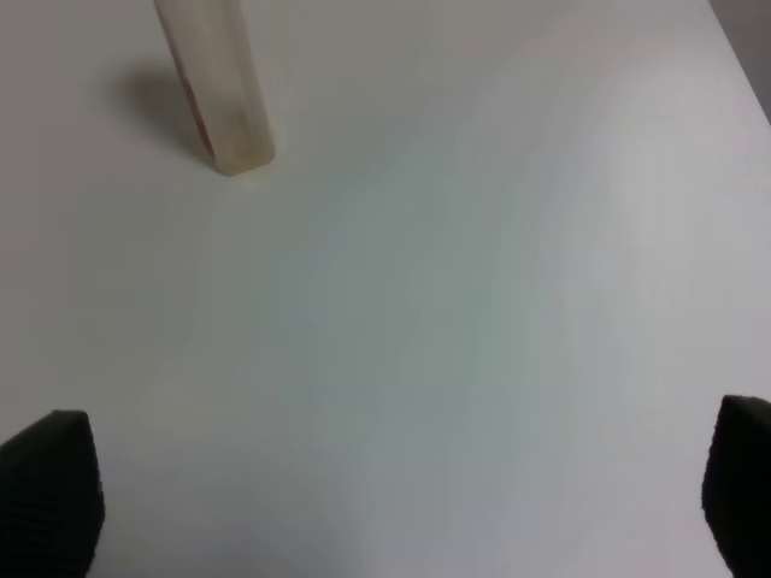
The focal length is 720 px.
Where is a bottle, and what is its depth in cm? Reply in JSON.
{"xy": [205, 30], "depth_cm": 40.9}
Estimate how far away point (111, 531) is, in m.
0.37
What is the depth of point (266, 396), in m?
0.42
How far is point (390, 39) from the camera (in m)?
0.62
